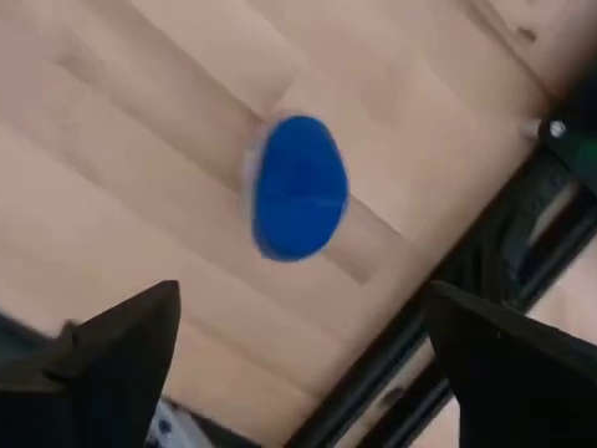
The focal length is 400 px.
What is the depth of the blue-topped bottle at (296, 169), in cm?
17.7
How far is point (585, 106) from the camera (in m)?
0.25
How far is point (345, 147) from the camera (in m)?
0.26
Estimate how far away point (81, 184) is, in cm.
23.7
